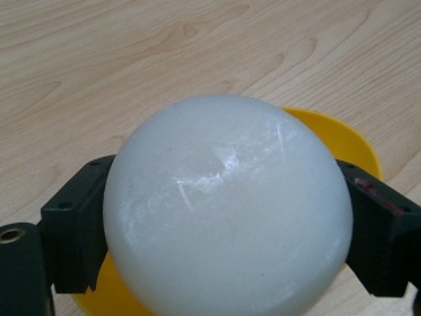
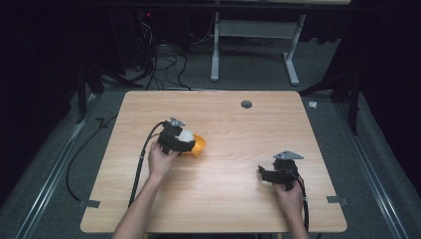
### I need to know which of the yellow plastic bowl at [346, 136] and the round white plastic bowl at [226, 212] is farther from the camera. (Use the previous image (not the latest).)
The yellow plastic bowl

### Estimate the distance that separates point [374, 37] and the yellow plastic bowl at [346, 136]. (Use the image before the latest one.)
~15.6 cm

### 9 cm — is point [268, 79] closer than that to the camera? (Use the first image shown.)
No

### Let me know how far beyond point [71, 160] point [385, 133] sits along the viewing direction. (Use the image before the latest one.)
~3.0 cm

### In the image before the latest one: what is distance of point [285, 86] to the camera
~20.7 cm

